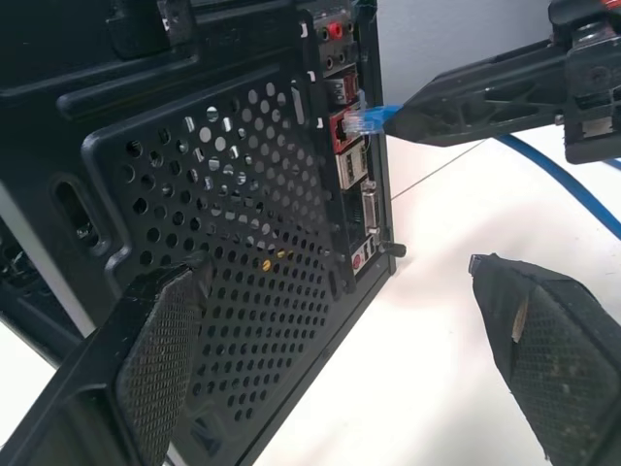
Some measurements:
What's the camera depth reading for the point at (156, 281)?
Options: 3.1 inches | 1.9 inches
3.1 inches

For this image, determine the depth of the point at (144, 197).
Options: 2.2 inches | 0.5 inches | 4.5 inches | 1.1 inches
4.5 inches

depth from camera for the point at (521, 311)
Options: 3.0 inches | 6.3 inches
3.0 inches

